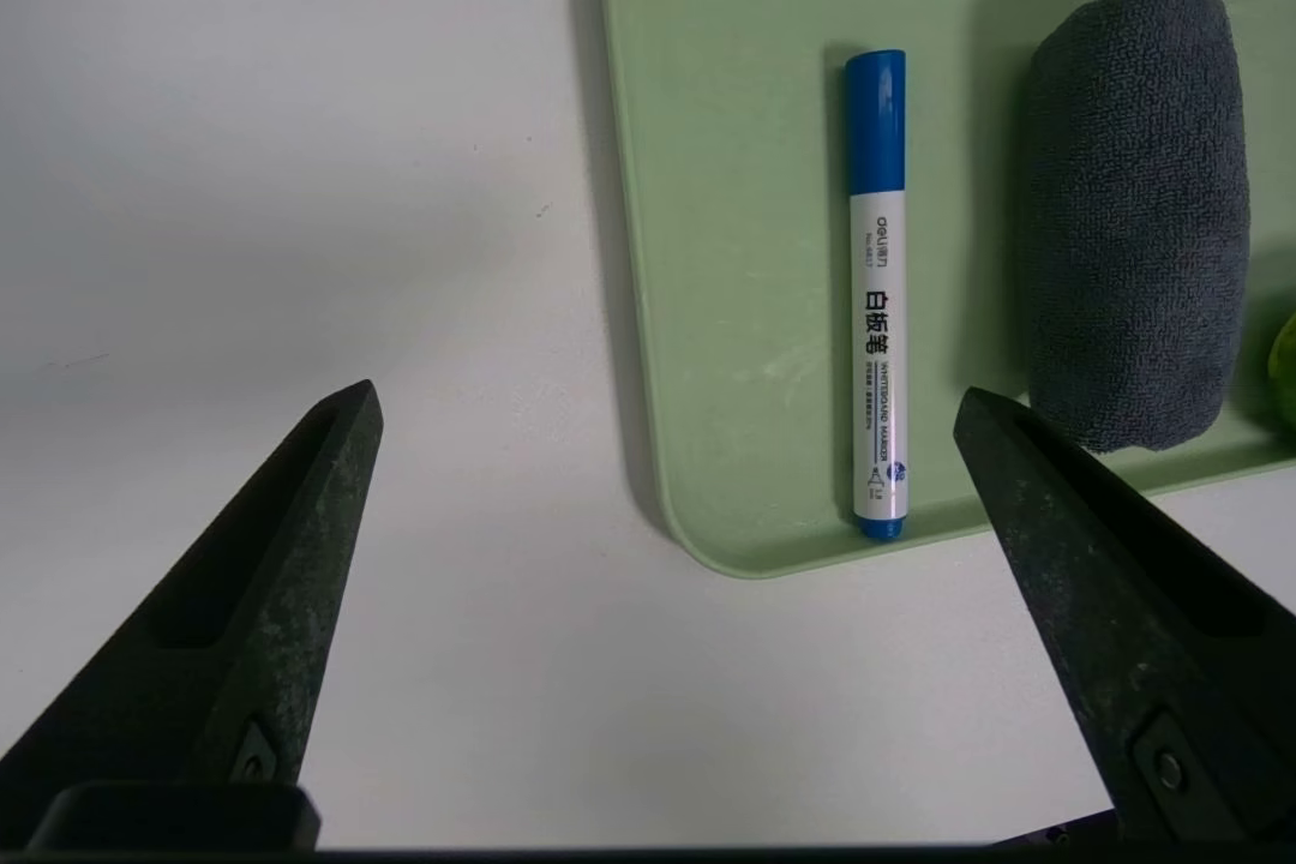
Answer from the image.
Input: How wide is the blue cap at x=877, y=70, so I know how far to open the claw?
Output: around 0.6 inches
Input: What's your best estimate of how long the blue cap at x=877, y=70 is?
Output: around 1.5 inches
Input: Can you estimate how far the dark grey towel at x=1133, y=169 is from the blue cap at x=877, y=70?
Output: around 2.9 inches
